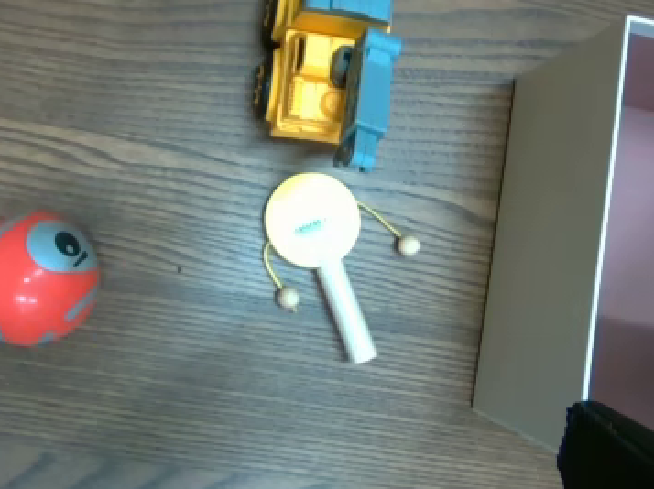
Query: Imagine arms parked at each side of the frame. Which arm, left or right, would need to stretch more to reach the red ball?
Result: Right
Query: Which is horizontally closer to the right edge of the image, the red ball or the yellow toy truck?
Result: The yellow toy truck
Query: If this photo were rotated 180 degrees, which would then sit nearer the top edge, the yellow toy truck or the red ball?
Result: The red ball
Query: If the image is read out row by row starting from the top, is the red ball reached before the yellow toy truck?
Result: No
